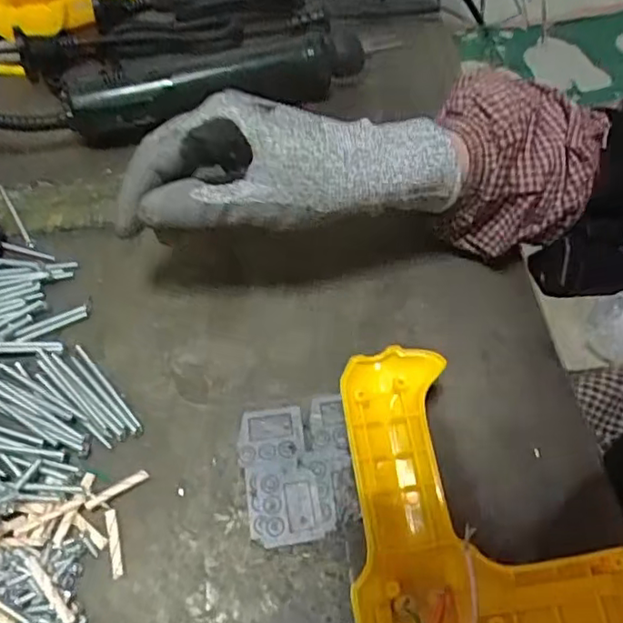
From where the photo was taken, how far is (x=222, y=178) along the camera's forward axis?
291 mm

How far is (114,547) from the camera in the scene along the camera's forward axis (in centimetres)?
28.3

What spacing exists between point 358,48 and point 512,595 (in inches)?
15.08

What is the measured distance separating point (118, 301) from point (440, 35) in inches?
14.95

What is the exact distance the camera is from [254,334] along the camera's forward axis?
34.4 centimetres

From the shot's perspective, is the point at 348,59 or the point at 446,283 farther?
the point at 348,59

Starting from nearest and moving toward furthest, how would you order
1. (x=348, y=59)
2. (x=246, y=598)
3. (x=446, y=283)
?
1. (x=246, y=598)
2. (x=446, y=283)
3. (x=348, y=59)

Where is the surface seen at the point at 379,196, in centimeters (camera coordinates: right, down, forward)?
(3.4, -5.7, 29.7)

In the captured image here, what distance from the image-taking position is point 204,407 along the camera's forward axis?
12.69 inches

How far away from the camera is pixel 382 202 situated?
0.301 metres

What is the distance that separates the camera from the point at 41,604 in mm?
270

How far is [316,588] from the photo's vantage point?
10.80 inches

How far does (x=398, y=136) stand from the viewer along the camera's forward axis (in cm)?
30.2

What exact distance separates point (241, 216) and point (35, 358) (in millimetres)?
146

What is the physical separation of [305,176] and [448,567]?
0.614ft

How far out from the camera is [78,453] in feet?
1.007

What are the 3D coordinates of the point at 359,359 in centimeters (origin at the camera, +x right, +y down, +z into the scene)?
(2.4, 2.4, 29.8)

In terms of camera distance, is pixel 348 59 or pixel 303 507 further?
pixel 348 59

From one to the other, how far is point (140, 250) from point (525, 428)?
248mm

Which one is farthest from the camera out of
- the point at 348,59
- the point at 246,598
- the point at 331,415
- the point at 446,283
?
the point at 348,59

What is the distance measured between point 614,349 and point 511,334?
933 millimetres

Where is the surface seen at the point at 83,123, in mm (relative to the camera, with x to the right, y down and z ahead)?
(-157, -130, 410)

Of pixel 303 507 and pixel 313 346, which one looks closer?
pixel 303 507
